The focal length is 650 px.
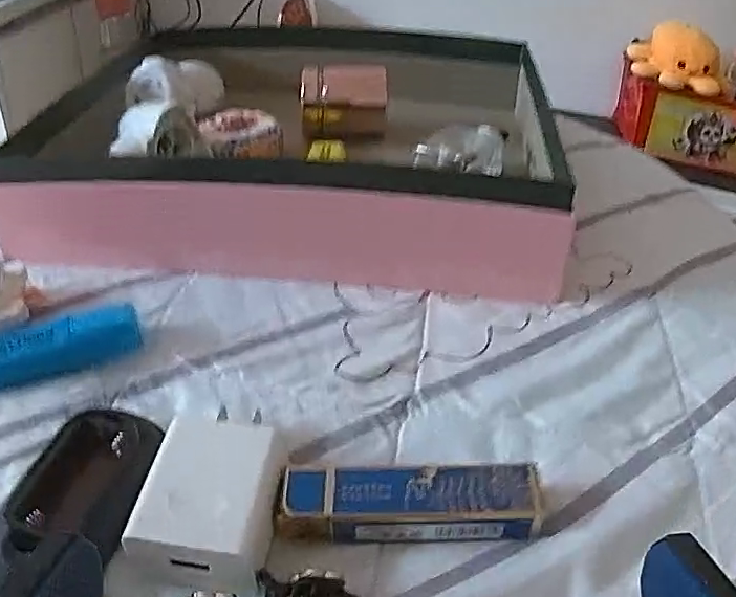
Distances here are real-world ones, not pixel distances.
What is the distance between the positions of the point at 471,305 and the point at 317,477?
4.68 inches

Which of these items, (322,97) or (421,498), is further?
(322,97)

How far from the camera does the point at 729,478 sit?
0.199 m

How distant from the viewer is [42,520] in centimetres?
17.2

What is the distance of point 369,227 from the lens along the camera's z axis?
0.890 feet

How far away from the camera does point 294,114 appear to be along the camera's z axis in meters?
0.436

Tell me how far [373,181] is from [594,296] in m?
0.114

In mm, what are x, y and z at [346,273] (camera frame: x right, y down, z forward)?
(-9, -11, 286)

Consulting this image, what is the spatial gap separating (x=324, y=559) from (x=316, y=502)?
0.058 feet

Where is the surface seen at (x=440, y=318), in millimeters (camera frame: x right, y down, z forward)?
(30, 8, 269)

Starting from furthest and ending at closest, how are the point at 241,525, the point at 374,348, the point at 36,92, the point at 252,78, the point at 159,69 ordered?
1. the point at 36,92
2. the point at 252,78
3. the point at 159,69
4. the point at 374,348
5. the point at 241,525

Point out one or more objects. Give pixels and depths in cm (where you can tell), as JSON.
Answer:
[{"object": "blue card box", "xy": [409, 501], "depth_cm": 18.3}, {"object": "white charger", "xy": [202, 504], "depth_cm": 17.2}, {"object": "blue highlighter", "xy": [31, 352], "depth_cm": 23.0}, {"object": "black remote", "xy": [45, 530]}, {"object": "pink box", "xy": [276, 237], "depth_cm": 27.9}, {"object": "red box", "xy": [700, 127], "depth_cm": 110.5}]

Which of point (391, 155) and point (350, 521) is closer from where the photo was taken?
point (350, 521)

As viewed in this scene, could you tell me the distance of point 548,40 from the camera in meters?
1.268

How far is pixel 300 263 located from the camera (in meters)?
0.286

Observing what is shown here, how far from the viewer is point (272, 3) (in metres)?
1.318

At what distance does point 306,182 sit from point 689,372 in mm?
176

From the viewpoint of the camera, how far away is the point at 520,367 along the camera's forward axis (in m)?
0.246
